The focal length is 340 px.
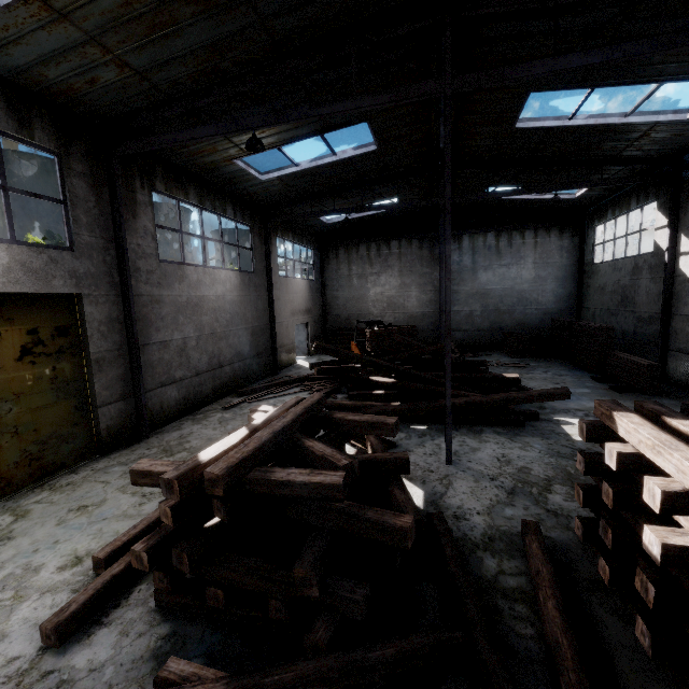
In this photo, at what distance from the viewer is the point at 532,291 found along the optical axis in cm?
2089

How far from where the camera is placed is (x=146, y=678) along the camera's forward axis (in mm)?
3287

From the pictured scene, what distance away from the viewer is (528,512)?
18.1 ft

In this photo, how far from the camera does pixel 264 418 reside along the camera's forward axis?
194 inches

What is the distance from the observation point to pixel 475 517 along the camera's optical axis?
5.46 m

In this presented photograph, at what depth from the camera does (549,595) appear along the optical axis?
371 centimetres

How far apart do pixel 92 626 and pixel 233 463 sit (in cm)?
253

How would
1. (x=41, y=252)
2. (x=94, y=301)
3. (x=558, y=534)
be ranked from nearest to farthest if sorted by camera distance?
(x=558, y=534)
(x=41, y=252)
(x=94, y=301)

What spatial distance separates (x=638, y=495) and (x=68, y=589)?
683cm

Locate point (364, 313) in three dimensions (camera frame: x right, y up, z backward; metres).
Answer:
(1.37, 2.11, -23.70)

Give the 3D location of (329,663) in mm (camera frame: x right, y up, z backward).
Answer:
(-124, -2715, -2930)

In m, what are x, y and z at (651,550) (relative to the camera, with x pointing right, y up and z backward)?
(2.71, -1.82, -3.04)

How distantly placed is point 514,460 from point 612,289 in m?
14.3

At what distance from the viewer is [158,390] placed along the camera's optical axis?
9984 millimetres

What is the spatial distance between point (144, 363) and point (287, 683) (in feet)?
28.7

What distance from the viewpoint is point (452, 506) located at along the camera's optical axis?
18.9ft

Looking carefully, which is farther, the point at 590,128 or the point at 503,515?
the point at 590,128

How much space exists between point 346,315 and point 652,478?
2138 cm

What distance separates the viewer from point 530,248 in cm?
2061

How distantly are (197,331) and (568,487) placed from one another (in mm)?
10926

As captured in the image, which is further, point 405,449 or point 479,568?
point 405,449

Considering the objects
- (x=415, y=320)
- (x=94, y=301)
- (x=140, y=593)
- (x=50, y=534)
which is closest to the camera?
(x=140, y=593)

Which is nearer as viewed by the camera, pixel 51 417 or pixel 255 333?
pixel 51 417
